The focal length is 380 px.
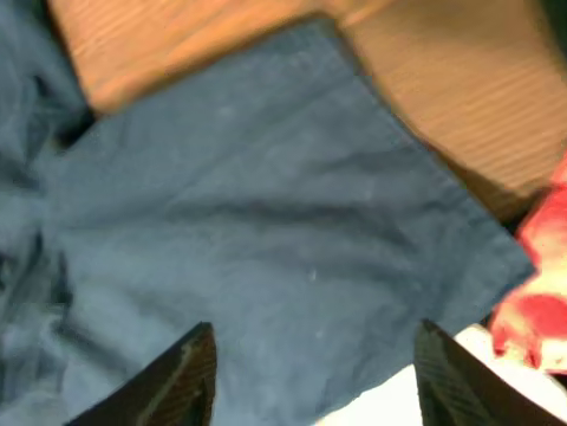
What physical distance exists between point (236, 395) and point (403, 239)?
0.594 ft

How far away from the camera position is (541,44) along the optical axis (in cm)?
19.6

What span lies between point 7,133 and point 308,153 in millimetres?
271

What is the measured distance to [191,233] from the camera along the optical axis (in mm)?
300

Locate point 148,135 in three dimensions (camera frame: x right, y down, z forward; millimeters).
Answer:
(-102, -59, 298)

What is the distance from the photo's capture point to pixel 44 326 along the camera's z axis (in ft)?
1.193

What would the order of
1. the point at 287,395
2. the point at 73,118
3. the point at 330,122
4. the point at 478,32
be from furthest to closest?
the point at 73,118 > the point at 287,395 > the point at 330,122 > the point at 478,32

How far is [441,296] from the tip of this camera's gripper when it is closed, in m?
0.164

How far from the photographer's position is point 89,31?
0.991 feet

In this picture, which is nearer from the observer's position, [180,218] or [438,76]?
[438,76]

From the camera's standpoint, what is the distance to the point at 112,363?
13.48 inches

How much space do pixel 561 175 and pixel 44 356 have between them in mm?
434

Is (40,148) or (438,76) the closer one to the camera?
(438,76)

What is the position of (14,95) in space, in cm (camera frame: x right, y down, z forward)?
(-22.3, -9.8, 33.4)

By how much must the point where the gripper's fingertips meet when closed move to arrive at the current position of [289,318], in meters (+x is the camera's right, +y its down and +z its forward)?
(-0.002, 0.043, 0.187)

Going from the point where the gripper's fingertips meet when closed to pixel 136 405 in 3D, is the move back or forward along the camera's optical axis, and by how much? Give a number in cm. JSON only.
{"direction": "back", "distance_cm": 3.5}

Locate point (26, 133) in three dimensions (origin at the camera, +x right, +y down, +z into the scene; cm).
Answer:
(-21.7, -6.8, 34.0)

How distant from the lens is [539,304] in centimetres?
19.6

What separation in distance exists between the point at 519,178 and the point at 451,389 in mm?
187

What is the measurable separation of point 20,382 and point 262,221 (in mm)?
288

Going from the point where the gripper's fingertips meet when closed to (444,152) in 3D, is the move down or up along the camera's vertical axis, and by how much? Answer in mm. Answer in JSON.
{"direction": "up", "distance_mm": 71}

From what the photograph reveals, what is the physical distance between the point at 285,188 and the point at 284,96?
0.062 m

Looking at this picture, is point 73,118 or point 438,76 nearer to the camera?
point 438,76

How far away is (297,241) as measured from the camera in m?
0.267

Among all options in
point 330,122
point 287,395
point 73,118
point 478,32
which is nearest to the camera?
point 478,32

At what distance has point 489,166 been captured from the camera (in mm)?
217

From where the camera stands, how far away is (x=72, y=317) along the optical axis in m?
0.355
